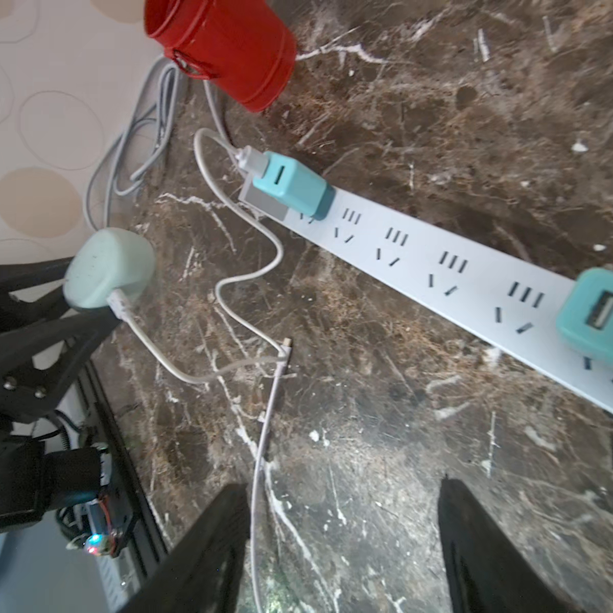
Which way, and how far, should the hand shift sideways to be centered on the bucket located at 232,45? Left by 106 mm
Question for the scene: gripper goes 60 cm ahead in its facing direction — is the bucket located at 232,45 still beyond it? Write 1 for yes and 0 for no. 0
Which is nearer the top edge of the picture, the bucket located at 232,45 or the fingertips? The bucket located at 232,45
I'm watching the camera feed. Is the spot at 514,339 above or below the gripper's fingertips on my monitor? Above
